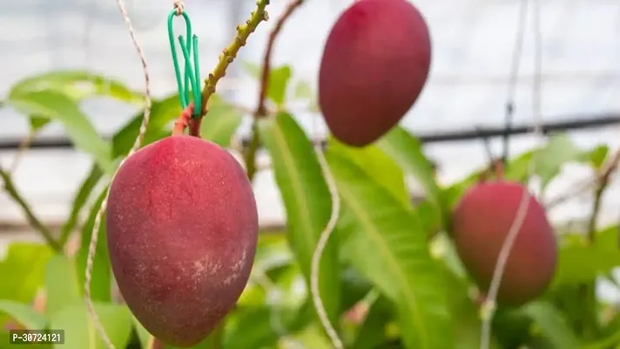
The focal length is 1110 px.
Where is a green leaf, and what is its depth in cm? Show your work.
Location: (304, 201)
Edges: (278, 114), (335, 317)
Size in pixels = sqrt((335 - 278)^2 + (317 - 114)^2) = 211 px
Real size ≈ 18.6 cm
Depth = focal length * real size / size in pixels = 1110 * 18.6 / 211 = 97.8 cm
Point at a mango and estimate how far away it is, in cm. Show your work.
Location: (180, 236)
Edges: (182, 135), (182, 346)
Size in pixels = 346 - 135 = 211 px
Real size ≈ 11.1 cm
Depth = focal length * real size / size in pixels = 1110 * 11.1 / 211 = 58.4 cm
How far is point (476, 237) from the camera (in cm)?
106.3
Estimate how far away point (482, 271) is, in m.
1.050
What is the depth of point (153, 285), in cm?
58.2
